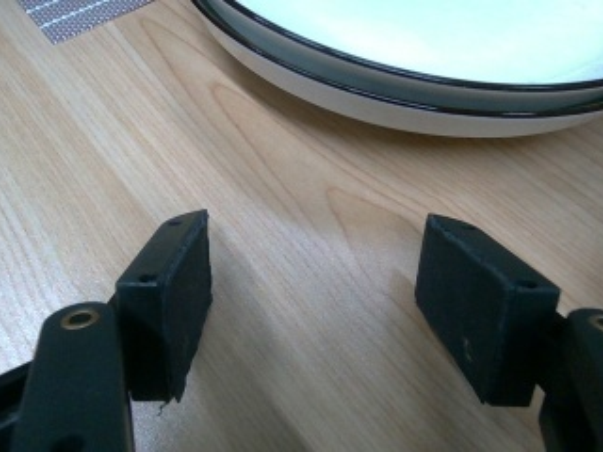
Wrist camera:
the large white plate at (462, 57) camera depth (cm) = 14.8
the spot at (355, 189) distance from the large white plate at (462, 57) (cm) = 6.7
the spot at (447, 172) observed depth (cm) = 13.2
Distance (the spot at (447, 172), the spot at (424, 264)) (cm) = 5.1
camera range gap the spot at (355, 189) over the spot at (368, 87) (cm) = 2.6
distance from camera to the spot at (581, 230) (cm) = 12.4
